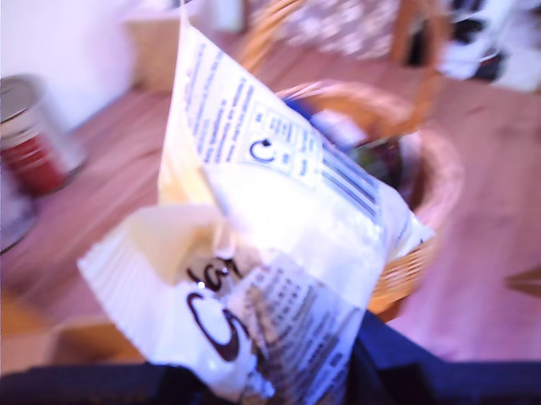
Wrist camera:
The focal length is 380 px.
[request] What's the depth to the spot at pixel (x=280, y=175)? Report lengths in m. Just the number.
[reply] 0.083
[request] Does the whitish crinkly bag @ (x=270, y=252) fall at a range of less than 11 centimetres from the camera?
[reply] yes
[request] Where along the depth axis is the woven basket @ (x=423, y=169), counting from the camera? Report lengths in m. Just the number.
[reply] 0.327
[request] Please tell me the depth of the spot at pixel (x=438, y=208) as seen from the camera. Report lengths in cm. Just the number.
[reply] 28.3
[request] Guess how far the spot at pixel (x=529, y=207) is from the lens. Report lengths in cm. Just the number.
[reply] 42.2
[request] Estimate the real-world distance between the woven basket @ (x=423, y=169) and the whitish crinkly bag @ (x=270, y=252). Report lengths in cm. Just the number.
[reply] 28.3
